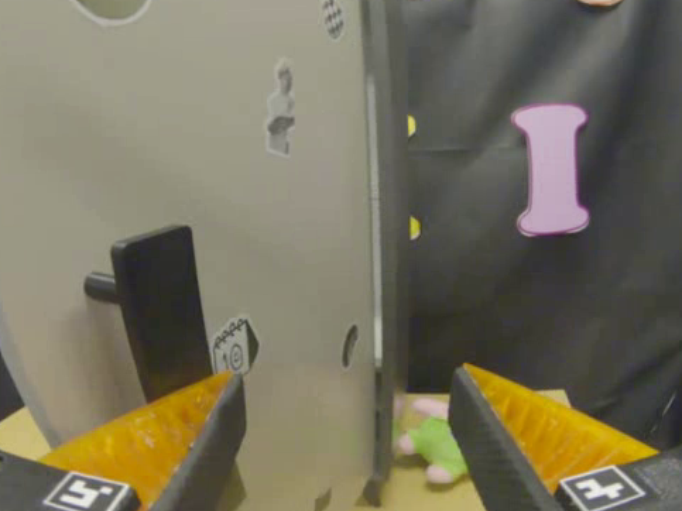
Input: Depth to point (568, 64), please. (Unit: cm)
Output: Roughly 79.1 cm.
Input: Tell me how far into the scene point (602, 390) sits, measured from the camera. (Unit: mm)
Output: I'd estimate 971 mm.
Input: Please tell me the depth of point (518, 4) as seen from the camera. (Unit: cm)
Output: Around 78.1 cm.
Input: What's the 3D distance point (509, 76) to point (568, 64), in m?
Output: That's roughly 0.141 m.
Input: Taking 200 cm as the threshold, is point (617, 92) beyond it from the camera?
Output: no
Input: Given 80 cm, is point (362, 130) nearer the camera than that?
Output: yes
